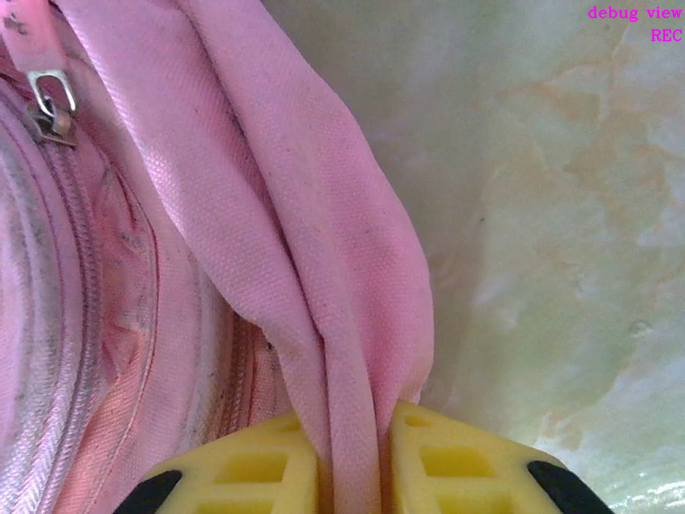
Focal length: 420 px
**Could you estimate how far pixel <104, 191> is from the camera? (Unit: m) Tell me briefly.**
That's 0.103 metres.

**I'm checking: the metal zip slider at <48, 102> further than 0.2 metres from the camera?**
no

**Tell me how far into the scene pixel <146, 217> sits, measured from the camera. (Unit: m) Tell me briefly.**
0.104 metres or so.

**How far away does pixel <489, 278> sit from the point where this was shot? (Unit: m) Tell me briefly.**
It's about 0.105 metres away.

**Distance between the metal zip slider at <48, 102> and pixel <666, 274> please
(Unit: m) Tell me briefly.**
Just about 0.144 metres.

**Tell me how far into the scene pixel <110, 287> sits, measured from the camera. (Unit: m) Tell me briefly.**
Roughly 0.102 metres from the viewpoint.

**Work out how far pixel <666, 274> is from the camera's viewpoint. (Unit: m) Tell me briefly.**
Approximately 0.088 metres.

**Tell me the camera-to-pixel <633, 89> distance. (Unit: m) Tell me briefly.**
About 0.087 metres from the camera.

